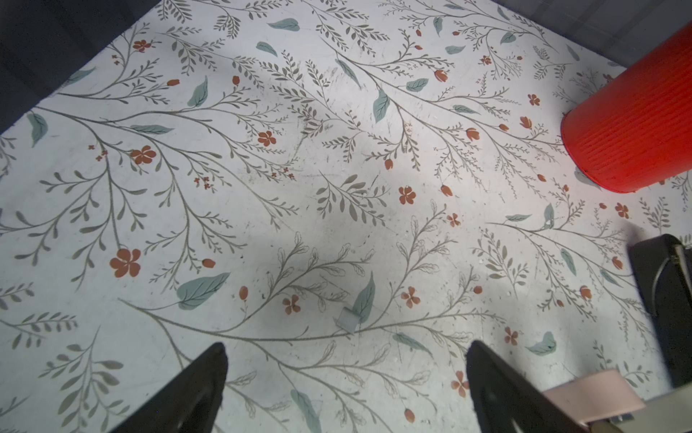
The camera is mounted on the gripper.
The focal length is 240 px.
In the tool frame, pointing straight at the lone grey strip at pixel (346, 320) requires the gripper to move down.
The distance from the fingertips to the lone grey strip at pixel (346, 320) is 0.078 m.
